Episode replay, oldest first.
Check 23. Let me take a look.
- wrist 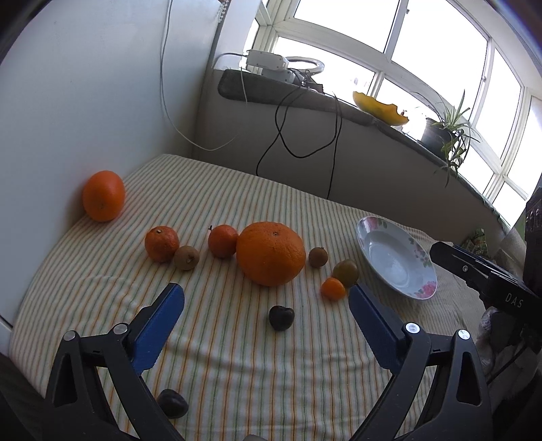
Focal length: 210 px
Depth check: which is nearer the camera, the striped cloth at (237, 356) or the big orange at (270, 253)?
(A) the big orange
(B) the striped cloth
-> B
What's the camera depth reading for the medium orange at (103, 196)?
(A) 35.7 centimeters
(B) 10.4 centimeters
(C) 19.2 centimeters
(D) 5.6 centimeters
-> C
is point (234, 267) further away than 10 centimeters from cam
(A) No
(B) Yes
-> B
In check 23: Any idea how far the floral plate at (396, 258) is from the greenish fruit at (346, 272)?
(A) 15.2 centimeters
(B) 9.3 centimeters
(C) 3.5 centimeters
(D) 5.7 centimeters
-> A
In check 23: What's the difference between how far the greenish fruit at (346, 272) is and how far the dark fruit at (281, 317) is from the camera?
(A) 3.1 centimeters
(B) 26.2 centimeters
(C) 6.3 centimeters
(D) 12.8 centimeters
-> C
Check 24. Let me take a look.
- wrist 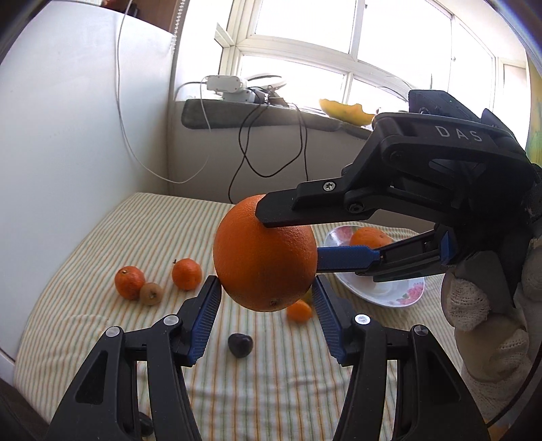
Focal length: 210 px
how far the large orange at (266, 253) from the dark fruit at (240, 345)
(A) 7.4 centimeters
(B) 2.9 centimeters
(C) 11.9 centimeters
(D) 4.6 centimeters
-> C
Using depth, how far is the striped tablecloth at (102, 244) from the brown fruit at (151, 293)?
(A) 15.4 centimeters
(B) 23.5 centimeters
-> A
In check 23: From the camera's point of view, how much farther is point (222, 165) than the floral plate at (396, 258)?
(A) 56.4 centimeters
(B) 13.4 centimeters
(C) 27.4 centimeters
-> C
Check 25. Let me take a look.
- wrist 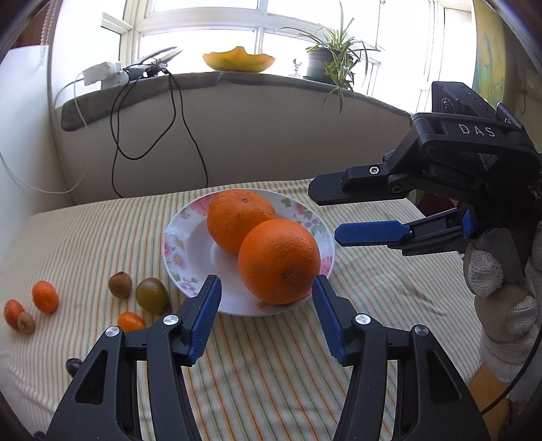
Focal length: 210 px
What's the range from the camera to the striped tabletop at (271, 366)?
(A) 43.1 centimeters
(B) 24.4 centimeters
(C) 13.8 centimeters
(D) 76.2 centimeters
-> C
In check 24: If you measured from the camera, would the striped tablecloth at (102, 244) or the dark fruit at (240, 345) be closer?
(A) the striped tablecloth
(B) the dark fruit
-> B
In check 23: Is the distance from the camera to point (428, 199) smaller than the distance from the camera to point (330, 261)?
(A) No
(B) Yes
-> A
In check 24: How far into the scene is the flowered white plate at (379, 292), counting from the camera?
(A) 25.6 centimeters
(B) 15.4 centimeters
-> A
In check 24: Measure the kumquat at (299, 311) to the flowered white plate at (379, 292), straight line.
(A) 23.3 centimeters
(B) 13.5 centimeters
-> B
